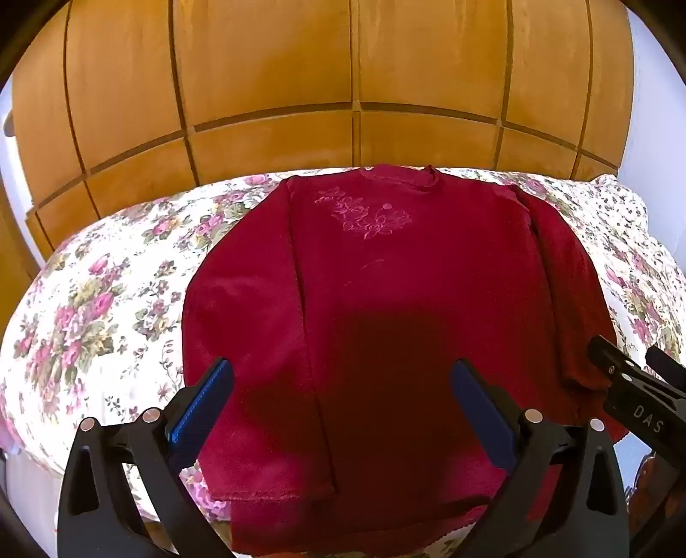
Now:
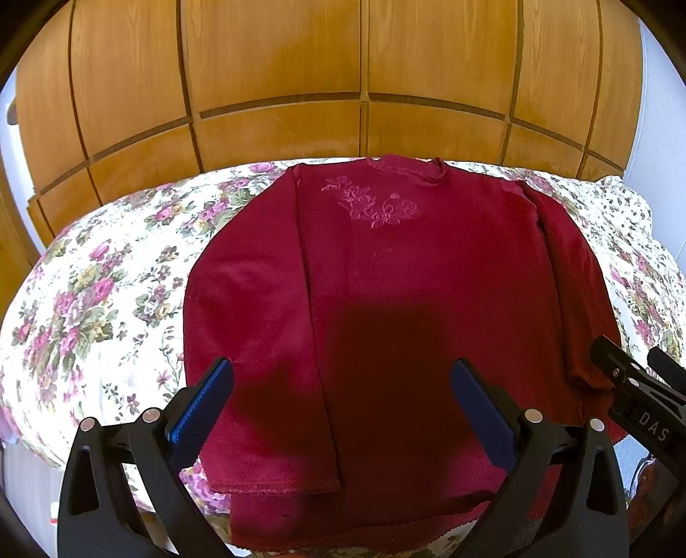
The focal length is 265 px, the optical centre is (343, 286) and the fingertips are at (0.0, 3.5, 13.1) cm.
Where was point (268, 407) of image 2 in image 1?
[265, 417]
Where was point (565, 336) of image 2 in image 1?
[559, 337]
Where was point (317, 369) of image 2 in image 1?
[311, 381]
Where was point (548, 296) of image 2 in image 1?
[541, 300]
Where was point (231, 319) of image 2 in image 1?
[228, 333]
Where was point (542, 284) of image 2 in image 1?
[534, 289]
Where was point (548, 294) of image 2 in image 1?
[541, 298]
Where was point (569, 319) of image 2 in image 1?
[563, 320]
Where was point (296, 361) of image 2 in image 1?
[290, 373]
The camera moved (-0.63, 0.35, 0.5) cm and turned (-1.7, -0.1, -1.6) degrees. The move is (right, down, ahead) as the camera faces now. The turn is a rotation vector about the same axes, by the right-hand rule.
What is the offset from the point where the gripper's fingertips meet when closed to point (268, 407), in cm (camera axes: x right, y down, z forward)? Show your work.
In image 1: (265, 417)
Lens distortion: too large to triangulate
Estimated depth ≈ 15.6 cm
Right of the camera ≈ -4.9 cm
Down from the camera ≈ 7.9 cm
Offset = (right, down, depth) − fingertips = (-4.9, 7.9, 15.6) − (0.0, 3.5, 13.1) = (-4.9, 4.4, 2.5) cm
Between the fingers? no
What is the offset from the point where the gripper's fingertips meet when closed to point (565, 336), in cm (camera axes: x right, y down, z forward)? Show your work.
In image 1: (559, 337)
Lens distortion: too large to triangulate
Estimated depth ≈ 18.8 cm
Right of the camera ≈ 21.8 cm
Down from the camera ≈ 4.8 cm
Offset = (right, down, depth) − fingertips = (21.8, 4.8, 18.8) − (0.0, 3.5, 13.1) = (21.8, 1.3, 5.7) cm
Between the fingers? no
